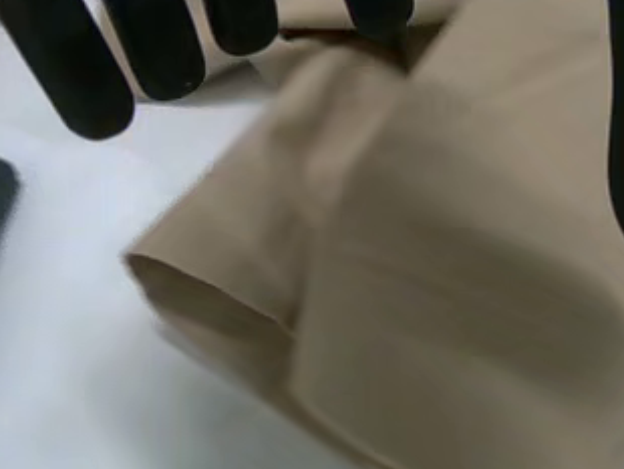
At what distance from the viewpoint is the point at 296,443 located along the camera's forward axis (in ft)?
0.69

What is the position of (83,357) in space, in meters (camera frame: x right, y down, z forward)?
(-0.076, 0.041, 0.270)

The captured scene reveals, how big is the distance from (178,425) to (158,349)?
3.5 cm

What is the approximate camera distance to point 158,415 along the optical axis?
236mm

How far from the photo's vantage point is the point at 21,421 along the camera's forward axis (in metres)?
0.26

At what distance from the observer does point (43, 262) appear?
32.1 cm

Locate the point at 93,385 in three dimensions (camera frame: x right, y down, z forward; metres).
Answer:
(-0.069, 0.048, 0.257)

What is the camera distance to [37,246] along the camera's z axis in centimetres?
33.2

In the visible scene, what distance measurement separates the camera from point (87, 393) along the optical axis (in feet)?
0.84

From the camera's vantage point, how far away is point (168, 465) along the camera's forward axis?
0.22m

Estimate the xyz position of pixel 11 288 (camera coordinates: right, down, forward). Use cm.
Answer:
(-11.8, 2.1, 31.6)

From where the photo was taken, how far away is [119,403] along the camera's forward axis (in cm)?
24.7

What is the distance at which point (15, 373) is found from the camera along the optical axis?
277mm
